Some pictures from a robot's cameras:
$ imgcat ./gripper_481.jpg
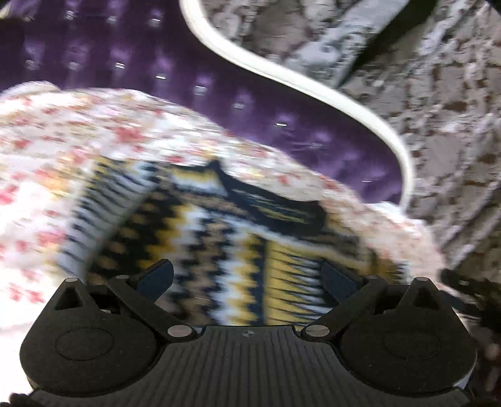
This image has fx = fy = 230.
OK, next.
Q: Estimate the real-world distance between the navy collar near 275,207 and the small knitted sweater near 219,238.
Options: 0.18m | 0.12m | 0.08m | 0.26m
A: 0.12m
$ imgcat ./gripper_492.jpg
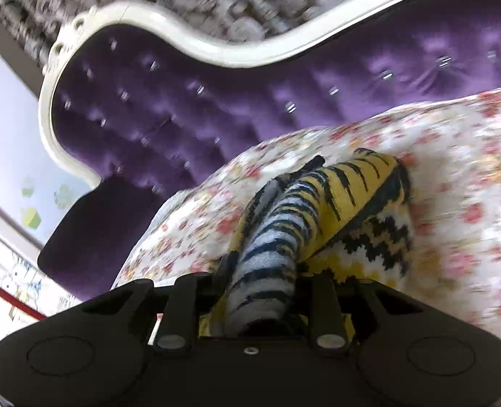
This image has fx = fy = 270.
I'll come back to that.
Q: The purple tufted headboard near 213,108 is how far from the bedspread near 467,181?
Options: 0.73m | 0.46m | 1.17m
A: 0.46m
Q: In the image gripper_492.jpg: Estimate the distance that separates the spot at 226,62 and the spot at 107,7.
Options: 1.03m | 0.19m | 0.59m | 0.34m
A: 0.34m
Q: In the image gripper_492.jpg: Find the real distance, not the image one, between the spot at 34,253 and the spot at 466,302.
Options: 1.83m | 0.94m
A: 0.94m
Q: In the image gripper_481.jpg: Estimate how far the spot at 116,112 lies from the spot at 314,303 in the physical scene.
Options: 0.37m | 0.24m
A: 0.37m
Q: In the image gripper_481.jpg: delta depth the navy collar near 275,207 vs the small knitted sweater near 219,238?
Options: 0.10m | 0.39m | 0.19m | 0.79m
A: 0.10m
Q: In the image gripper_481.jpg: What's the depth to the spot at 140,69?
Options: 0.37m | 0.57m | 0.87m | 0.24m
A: 0.37m
